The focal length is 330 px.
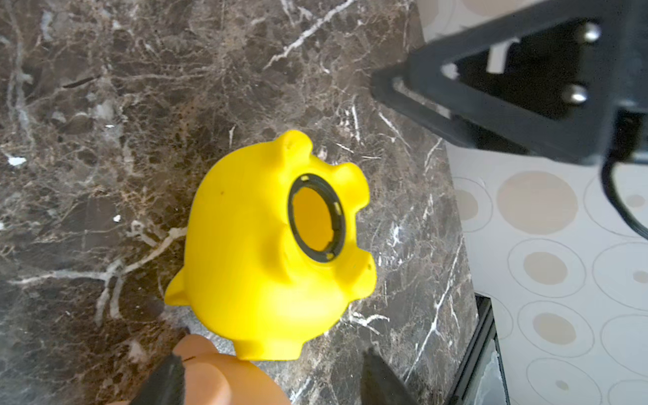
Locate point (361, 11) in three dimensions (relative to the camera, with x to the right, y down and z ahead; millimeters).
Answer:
(42, -214, 399)

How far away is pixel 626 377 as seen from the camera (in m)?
0.637

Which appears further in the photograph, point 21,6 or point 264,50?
point 264,50

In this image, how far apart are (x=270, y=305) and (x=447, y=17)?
0.567 metres

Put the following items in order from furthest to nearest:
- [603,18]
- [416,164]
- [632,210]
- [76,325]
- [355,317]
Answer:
[632,210] > [416,164] > [355,317] > [76,325] > [603,18]

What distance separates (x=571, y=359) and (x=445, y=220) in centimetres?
34.9

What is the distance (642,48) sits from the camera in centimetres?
14.1

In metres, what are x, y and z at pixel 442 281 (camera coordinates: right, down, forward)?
(0.172, 0.110, 0.546)

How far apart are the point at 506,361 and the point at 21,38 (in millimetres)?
873

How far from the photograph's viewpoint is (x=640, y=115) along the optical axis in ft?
0.497

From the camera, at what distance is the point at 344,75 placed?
1.206ft

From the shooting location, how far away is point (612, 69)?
14.1cm

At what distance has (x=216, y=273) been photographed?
161 millimetres

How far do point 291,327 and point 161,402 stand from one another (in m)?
0.099

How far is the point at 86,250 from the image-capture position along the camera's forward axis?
17.1 centimetres

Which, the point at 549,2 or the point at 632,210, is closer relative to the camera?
the point at 549,2

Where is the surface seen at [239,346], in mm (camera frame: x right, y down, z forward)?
(-45, 70, 172)

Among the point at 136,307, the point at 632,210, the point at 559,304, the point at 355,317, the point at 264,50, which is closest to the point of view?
the point at 136,307

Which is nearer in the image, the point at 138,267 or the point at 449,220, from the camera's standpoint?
the point at 138,267

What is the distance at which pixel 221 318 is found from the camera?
0.538 feet

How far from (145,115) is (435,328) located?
474 millimetres

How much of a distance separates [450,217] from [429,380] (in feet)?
0.749

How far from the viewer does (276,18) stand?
290 mm
